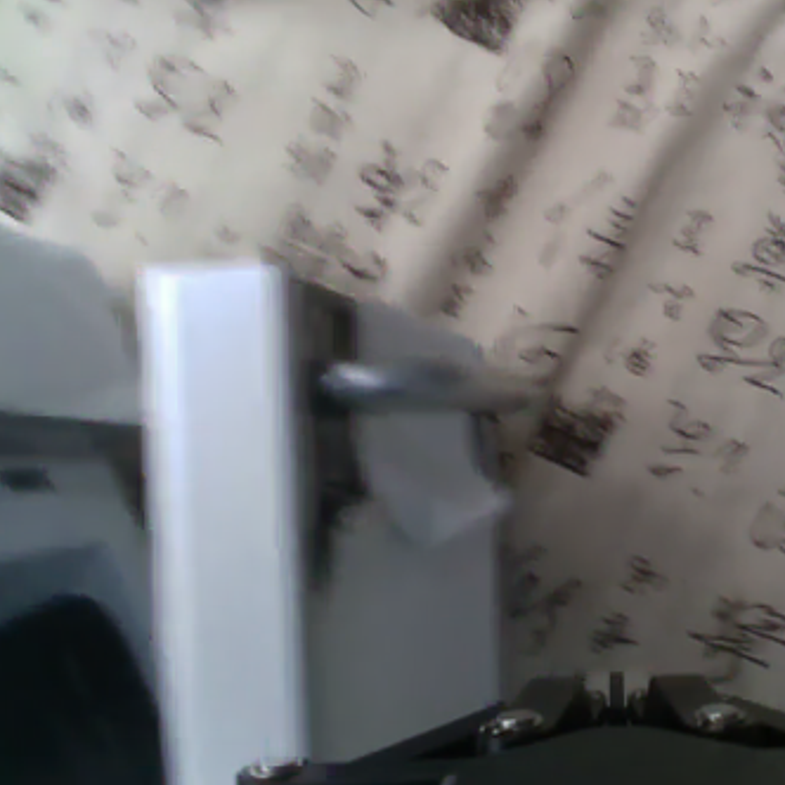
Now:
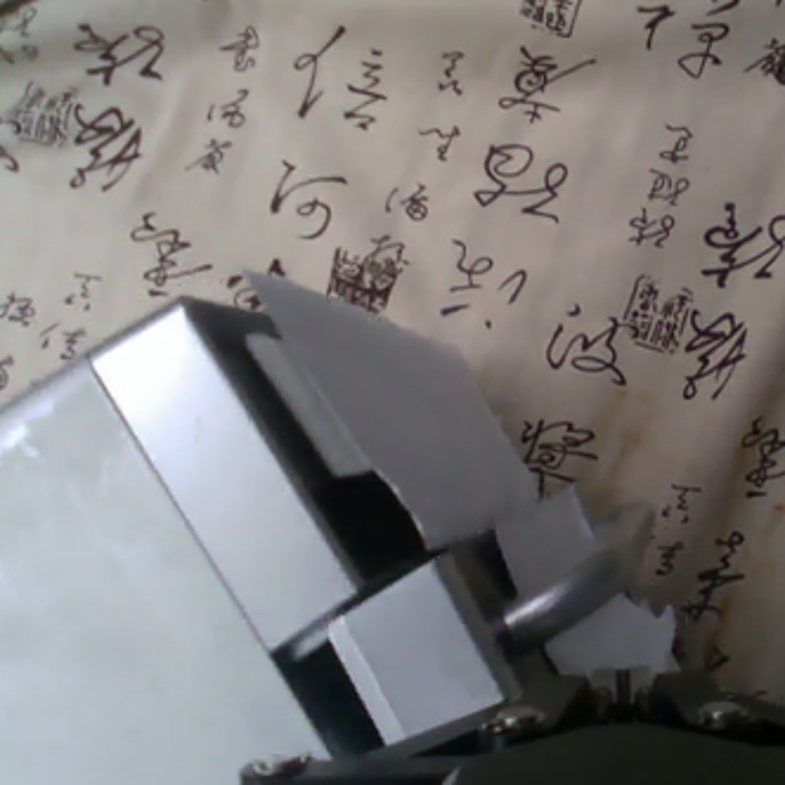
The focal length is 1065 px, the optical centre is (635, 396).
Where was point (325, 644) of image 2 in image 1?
out of view
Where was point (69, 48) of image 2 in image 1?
out of view
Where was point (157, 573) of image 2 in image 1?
out of view
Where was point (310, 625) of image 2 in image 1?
out of view
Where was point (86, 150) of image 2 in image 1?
out of view
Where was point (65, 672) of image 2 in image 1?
out of view
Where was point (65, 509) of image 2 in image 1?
out of view
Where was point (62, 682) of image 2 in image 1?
out of view
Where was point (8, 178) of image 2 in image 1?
out of view
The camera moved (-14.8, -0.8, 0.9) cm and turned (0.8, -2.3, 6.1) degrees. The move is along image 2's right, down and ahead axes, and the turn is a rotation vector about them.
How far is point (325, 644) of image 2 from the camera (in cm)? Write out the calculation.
In image 1: out of view, so can't triangulate
Depth by eye ≈ 23.8 cm
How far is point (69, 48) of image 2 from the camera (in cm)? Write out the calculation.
In image 1: out of view, so can't triangulate
Depth by eye ≈ 49.9 cm
